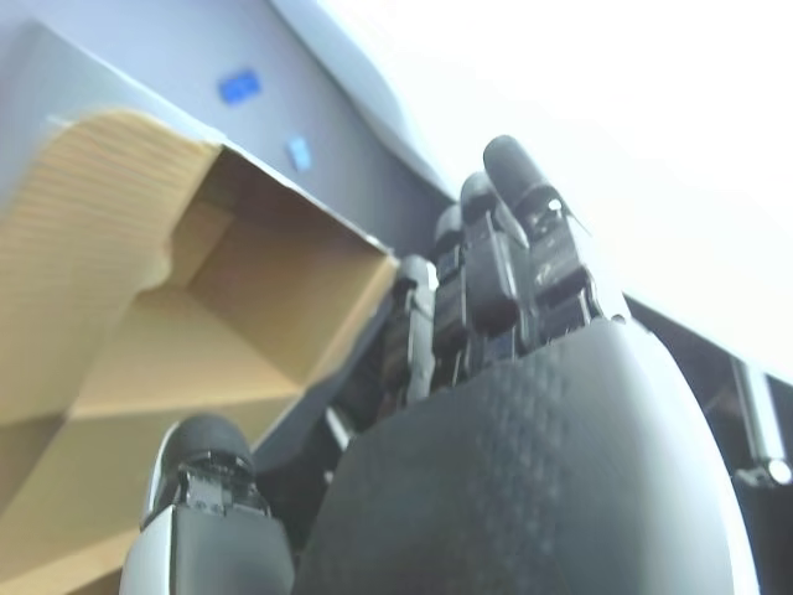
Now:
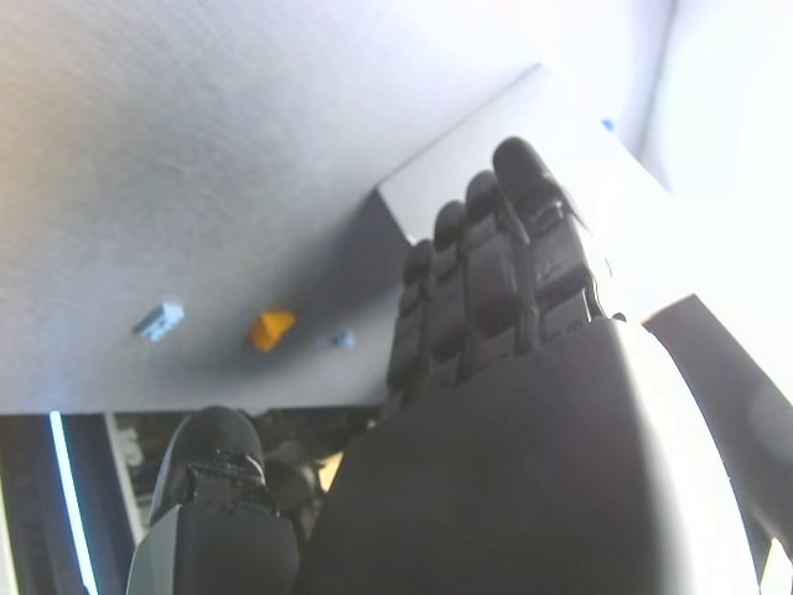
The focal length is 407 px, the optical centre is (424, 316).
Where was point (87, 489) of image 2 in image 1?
out of view
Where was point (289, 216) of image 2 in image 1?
out of view
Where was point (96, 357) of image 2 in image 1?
out of view
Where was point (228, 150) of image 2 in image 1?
out of view
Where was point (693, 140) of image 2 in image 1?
[351, 58]
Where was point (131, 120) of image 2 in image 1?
out of view
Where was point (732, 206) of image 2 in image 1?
[430, 111]
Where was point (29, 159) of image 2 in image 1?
out of view
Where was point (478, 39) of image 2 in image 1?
out of view
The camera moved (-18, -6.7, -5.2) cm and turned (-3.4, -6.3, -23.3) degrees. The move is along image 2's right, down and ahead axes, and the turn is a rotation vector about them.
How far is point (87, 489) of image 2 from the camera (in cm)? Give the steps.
In image 1: out of view, so can't triangulate
Estimated depth ≈ 54.1 cm
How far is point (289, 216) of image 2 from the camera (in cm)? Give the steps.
In image 1: out of view, so can't triangulate
Estimated depth ≈ 28.4 cm
